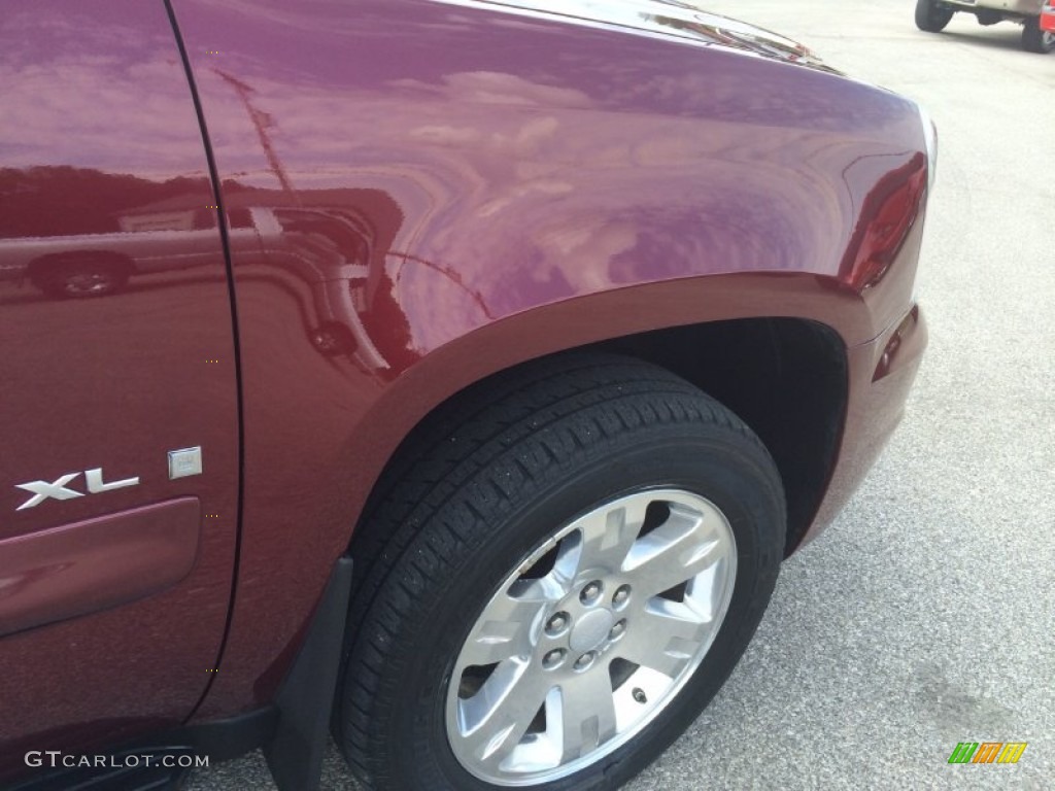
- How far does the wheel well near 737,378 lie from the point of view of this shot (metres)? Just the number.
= 2.61
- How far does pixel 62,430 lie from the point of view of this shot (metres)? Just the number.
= 1.73
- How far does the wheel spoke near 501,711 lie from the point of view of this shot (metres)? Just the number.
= 2.26
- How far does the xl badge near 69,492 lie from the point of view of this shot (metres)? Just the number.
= 1.76
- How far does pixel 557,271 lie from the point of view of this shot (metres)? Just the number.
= 1.95
